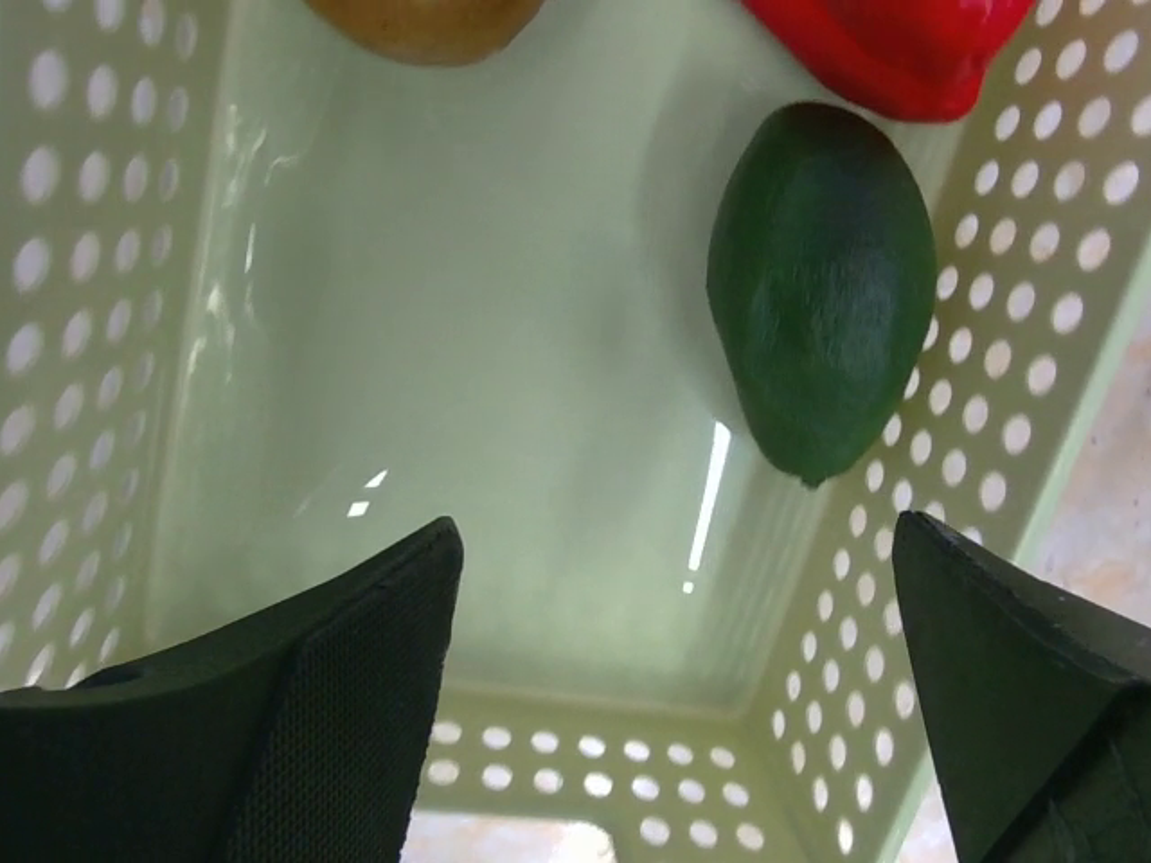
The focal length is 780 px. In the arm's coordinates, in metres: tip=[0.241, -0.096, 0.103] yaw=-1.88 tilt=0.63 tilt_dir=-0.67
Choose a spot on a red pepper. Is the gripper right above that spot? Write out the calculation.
Red pepper: at (900, 54)
Where the gripper would land: (609, 416)
Error right in the image: about 0.058 m
Error up in the image: about 0.092 m
Image right, in the arm's axes = (cos(yaw), sin(yaw)) = (cos(-1.88), sin(-1.88)) = (-0.304, -0.953)
Image up, in the arm's axes = (-sin(yaw), cos(yaw)) = (0.953, -0.304)
Move = error right * image right + error up * image up = 0.058 * (-0.304, -0.953) + 0.092 * (0.953, -0.304) = (0.070, -0.083) m
Goal = tip + move = (0.241, -0.096) + (0.070, -0.083) = (0.311, -0.179) m
Distance to move = sqrt(0.070^2 + (-0.083)^2) = 0.109 m
Lined up (within 0.02 m)? 0.109 >= 0.02, so no
